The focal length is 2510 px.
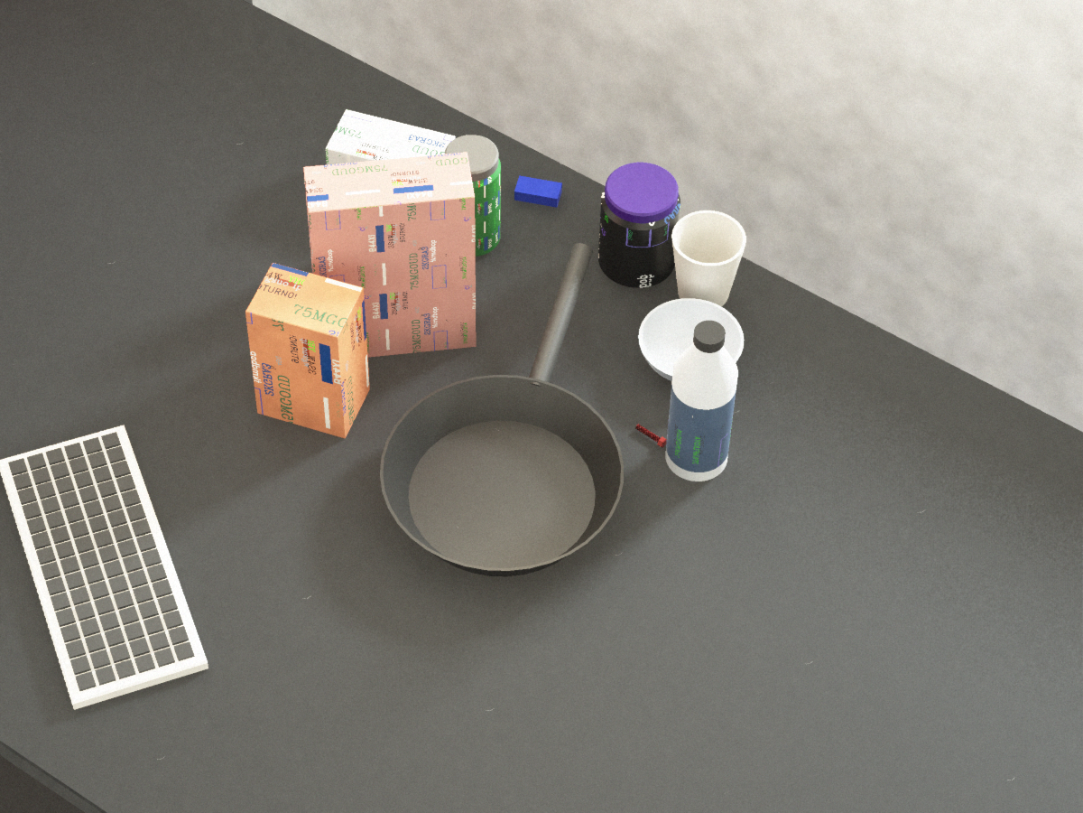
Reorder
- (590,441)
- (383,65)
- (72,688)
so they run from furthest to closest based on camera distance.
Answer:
(383,65), (590,441), (72,688)

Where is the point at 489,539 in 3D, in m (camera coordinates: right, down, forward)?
(-0.051, 0.131, 2.459)

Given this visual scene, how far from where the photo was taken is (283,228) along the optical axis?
2713 millimetres

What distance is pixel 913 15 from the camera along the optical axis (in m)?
2.752

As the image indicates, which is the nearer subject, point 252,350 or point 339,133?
point 252,350

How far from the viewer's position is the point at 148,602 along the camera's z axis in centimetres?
239.2

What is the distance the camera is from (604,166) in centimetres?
326.1

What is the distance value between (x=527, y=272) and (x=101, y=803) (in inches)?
29.58

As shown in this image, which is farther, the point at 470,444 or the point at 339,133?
the point at 339,133

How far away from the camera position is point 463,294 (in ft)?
8.355

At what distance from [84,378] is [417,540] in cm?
42.3

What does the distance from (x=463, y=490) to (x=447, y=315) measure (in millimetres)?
192

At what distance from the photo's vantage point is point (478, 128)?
2811mm

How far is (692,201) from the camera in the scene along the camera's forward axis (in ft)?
10.501

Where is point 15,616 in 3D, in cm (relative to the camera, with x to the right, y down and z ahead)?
(-50.4, 20.1, 240.0)

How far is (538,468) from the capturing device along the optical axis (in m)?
2.514

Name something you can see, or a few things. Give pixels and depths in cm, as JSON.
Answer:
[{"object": "pan", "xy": [505, 462], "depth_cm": 251.7}, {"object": "cup", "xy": [707, 255], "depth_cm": 266.0}]

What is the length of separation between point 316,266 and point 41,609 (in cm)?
42.7
